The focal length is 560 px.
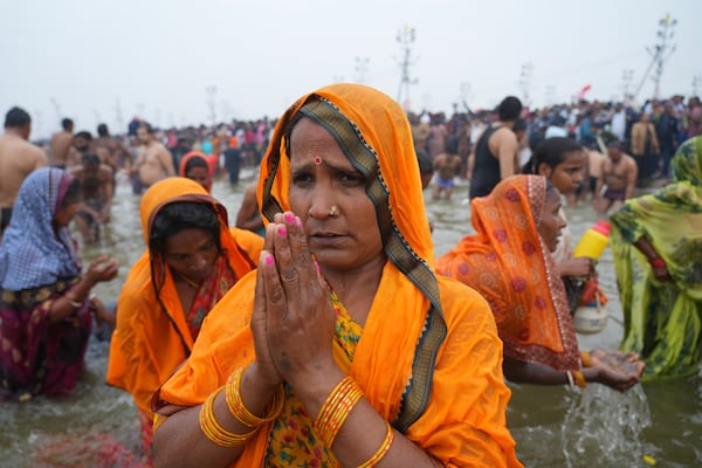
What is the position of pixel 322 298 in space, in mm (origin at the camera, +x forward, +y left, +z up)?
(1256, 65, -146)

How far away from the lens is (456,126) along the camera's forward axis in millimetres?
23250

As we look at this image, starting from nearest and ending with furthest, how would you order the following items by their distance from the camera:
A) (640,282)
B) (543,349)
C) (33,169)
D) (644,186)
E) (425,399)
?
1. (425,399)
2. (543,349)
3. (640,282)
4. (33,169)
5. (644,186)

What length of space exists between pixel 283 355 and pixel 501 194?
2.08 meters

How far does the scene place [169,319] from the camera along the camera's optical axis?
2.92m

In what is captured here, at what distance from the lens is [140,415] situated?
3.02 m

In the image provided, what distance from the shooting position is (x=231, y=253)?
3.09 meters

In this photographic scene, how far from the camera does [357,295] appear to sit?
1.54 m

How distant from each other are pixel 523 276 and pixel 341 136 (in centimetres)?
175

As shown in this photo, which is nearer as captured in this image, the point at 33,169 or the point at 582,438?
the point at 582,438

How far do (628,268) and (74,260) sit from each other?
468 centimetres

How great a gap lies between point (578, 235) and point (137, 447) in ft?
27.6

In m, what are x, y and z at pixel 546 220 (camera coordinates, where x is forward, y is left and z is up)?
(2.97, -1.04, 0.07)

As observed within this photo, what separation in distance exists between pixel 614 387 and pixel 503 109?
168 inches

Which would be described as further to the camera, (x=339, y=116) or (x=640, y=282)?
(x=640, y=282)

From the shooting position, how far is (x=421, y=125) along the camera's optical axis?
21.8 meters

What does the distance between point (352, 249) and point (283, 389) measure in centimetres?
41

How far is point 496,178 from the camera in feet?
20.9

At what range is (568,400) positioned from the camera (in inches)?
170

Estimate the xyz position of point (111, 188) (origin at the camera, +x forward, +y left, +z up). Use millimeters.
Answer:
(10477, 4501, 847)

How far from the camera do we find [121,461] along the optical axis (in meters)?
3.67

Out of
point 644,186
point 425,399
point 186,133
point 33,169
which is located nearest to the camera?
point 425,399

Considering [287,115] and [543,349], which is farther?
[543,349]
